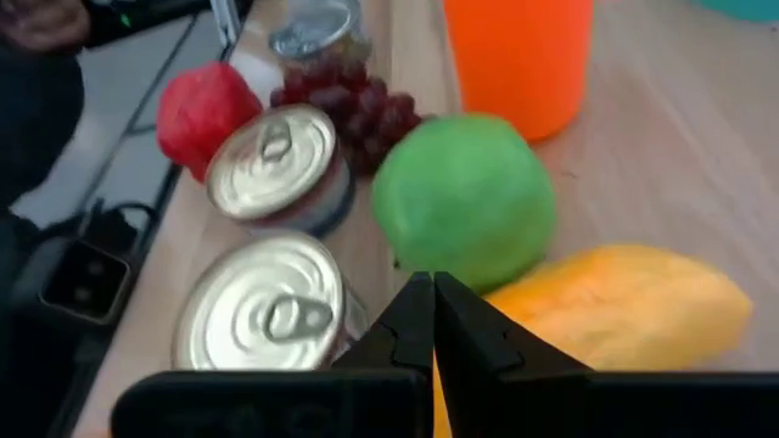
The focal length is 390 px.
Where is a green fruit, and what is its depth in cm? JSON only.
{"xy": [465, 201], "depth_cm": 14.6}
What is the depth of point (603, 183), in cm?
20.7
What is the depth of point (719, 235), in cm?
17.5
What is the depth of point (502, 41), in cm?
18.7
